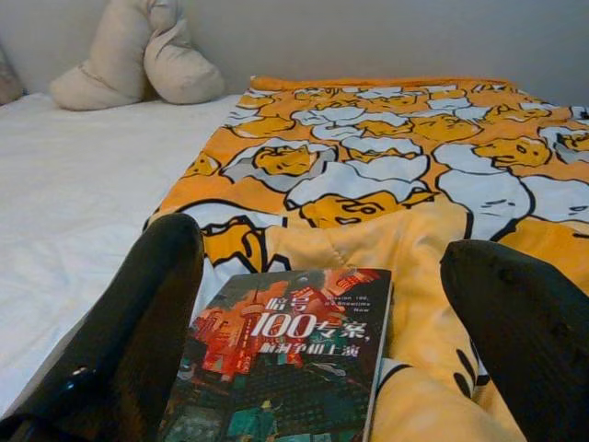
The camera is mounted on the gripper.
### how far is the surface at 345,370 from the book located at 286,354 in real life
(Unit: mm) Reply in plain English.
About 38 mm, straight-line.

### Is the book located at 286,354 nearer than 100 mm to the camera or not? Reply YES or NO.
NO.

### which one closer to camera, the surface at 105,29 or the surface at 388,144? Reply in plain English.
Should be the surface at 388,144.

